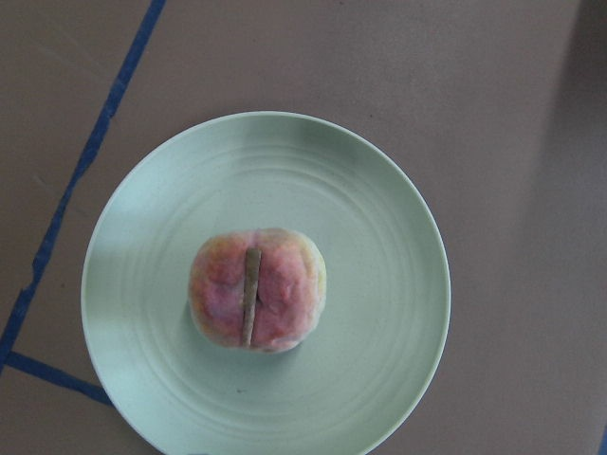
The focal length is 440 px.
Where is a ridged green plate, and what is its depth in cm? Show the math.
Location: (334, 395)
Opposite edges: (82, 283), (449, 283)
Size in the image = 449 − 82 = 367 px
True size ≈ 22.8 cm
Depth = focal length × true size / size in the image = 440 × 22.8 / 367 = 27.3 cm
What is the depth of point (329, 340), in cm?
28.9
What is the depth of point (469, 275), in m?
0.30
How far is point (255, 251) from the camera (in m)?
0.23
